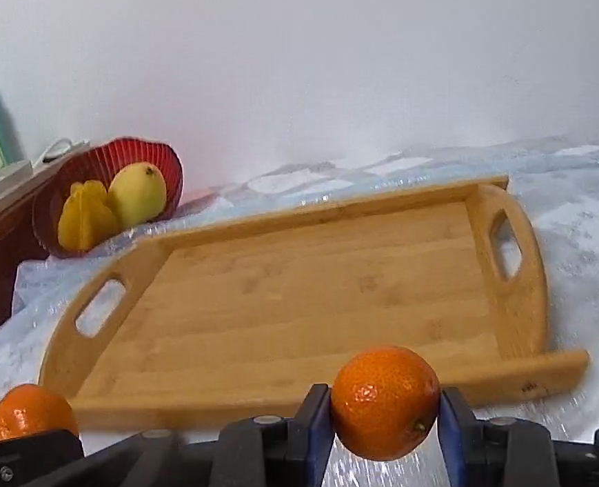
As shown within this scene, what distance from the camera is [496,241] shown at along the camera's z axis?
14.54 inches

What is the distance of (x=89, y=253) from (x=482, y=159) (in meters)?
0.48

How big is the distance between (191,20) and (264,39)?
12.4 cm

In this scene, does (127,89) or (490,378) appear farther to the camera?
(127,89)

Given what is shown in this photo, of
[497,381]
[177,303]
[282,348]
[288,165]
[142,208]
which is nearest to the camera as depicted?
[497,381]

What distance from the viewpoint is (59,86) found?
835 mm

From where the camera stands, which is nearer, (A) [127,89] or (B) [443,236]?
(B) [443,236]

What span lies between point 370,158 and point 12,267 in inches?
21.27

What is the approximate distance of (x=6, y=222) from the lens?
619 mm

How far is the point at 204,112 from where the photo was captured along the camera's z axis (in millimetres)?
802

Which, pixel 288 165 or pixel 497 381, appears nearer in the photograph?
pixel 497 381

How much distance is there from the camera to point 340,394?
13.3 centimetres

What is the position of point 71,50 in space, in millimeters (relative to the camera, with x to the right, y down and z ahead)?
(-413, -339, 799)

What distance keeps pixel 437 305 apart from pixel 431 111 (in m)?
0.47

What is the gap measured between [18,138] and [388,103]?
71.6 centimetres

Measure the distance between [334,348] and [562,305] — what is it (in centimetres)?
15.1

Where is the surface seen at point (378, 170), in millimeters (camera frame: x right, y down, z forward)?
(101, -96, 658)

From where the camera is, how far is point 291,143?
2.604 feet

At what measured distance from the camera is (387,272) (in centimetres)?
37.8

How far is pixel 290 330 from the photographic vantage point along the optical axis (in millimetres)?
349

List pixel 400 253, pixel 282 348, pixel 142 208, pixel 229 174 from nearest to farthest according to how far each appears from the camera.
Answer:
pixel 282 348
pixel 400 253
pixel 142 208
pixel 229 174

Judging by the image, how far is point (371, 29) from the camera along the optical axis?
2.250 feet

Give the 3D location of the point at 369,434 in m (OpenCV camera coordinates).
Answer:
(0.017, 0.050, 0.126)
